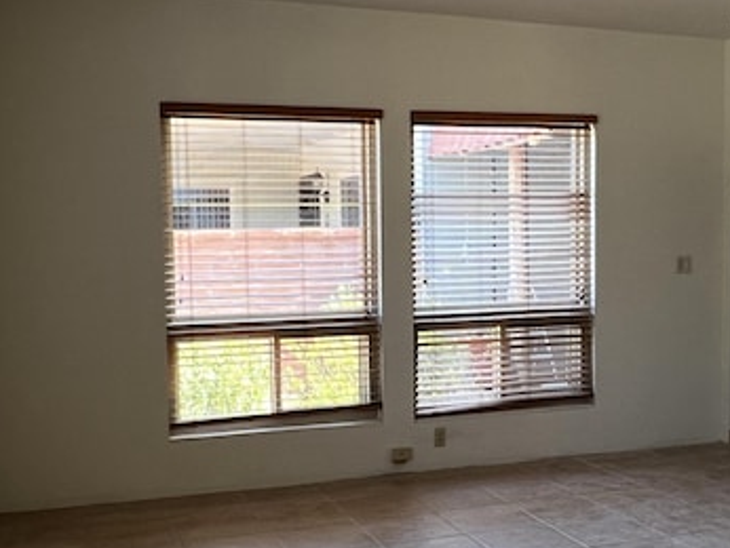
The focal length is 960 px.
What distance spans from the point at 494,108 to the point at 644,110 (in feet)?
3.34

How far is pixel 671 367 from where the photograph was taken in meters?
5.93

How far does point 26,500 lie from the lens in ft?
15.8

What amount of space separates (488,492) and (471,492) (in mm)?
89

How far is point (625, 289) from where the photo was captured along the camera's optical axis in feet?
19.0

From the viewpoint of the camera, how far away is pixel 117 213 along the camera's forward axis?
489 cm

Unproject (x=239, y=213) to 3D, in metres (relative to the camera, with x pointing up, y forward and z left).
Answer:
(0.31, 5.08, 0.65)

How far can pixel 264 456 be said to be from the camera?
514 cm

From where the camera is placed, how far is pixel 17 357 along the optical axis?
4.79 meters

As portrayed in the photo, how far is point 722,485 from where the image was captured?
502 centimetres

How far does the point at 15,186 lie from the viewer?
477cm

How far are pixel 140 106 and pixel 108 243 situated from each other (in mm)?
705

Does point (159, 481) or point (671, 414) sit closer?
point (159, 481)

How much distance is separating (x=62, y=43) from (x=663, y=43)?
137 inches

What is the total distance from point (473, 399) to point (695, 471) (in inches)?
52.7

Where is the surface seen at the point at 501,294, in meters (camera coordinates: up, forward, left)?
(-0.12, 5.61, -0.81)

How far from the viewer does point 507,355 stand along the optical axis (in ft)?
18.4

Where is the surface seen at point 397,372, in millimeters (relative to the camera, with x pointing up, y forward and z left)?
(-552, 5352, -187)

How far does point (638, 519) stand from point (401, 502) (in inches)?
46.3
